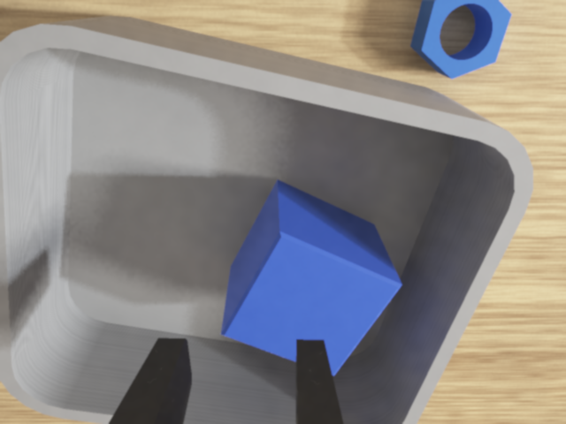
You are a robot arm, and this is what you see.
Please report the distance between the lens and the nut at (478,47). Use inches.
4.4in
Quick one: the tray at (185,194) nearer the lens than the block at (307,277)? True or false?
false
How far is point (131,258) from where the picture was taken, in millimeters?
141mm
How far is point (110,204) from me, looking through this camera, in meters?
0.133m
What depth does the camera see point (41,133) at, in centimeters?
10.4cm
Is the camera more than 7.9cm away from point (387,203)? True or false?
true
